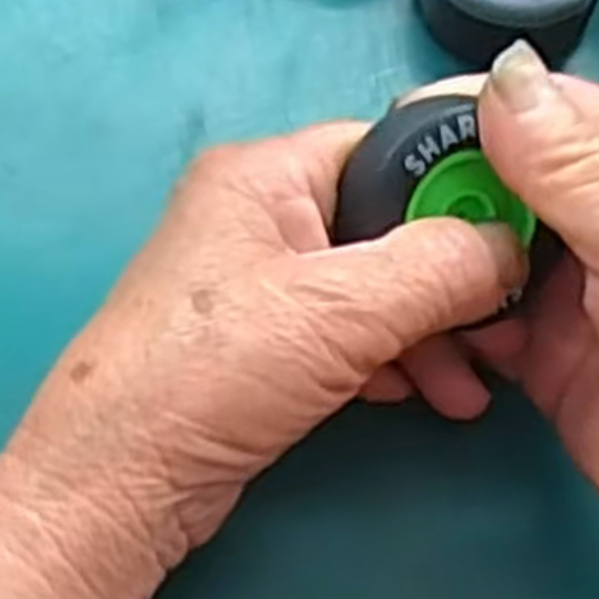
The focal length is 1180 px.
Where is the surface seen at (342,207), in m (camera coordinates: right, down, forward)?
(0.009, -0.020, 0.256)

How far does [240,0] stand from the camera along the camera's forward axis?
34.9 cm

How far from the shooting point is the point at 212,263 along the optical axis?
0.228m

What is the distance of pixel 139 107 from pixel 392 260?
125 mm

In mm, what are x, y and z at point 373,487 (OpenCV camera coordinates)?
(17, 44, 282)

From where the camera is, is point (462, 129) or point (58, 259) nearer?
point (462, 129)

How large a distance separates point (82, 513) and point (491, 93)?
0.116 m

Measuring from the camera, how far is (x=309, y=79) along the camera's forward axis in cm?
33.7

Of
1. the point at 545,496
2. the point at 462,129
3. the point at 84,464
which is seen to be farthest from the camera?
the point at 545,496

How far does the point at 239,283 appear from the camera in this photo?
225mm

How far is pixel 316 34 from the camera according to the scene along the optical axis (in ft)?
1.133

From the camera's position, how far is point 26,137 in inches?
12.76

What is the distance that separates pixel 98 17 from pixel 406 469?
160 millimetres

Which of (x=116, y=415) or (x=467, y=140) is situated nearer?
(x=116, y=415)

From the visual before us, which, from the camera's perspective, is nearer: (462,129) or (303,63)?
(462,129)

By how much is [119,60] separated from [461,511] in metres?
0.158

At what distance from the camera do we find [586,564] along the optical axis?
0.921 ft

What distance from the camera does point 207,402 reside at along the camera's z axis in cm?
21.6

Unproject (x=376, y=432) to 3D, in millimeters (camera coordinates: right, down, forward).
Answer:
(18, 32, 286)

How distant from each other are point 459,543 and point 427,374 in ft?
0.130

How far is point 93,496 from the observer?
0.214 m

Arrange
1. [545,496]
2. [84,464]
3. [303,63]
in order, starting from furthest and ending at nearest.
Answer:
1. [303,63]
2. [545,496]
3. [84,464]
